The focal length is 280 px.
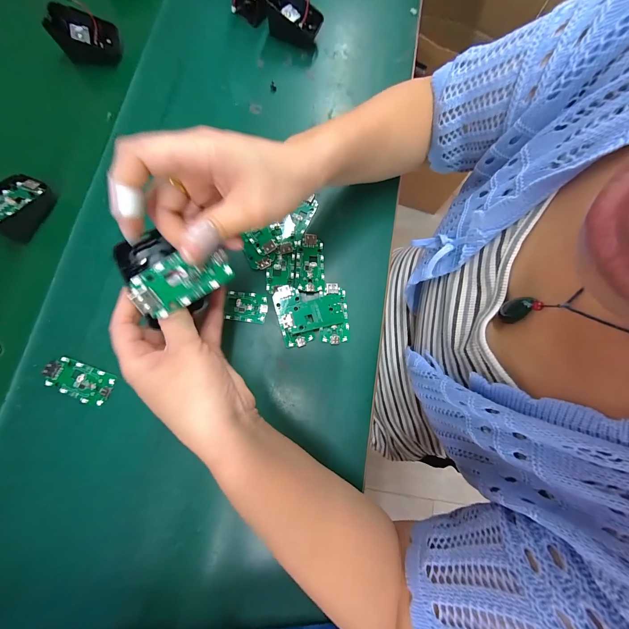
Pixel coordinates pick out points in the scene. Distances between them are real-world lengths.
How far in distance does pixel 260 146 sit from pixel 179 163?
4.8 centimetres

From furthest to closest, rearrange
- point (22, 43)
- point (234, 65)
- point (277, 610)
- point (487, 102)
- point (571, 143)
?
1. point (22, 43)
2. point (234, 65)
3. point (277, 610)
4. point (487, 102)
5. point (571, 143)

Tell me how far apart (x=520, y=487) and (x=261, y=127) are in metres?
0.430

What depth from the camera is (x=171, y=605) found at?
0.231 m

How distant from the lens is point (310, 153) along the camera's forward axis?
0.603 ft

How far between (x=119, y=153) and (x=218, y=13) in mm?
403

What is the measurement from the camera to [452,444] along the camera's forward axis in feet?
0.811

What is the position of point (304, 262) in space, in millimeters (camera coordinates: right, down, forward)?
(-11, -57, 304)

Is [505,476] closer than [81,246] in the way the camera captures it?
Yes

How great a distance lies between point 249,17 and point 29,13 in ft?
3.236

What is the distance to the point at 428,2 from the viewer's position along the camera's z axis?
2.780 ft

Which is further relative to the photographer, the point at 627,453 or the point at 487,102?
the point at 487,102

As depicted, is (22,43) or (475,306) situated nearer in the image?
(475,306)

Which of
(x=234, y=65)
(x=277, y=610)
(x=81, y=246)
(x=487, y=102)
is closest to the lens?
(x=487, y=102)

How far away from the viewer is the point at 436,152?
10.96 inches

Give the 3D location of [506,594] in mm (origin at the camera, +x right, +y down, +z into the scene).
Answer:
(98, 143, 142)

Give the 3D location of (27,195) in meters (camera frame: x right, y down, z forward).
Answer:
(-0.302, -0.125, 0.292)

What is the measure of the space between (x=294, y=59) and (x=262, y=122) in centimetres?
11.1

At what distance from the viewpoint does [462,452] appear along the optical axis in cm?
23.5

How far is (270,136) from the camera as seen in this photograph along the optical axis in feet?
1.153

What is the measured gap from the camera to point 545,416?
0.154m

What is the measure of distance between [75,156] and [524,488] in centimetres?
172.9

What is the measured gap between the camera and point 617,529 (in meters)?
0.125
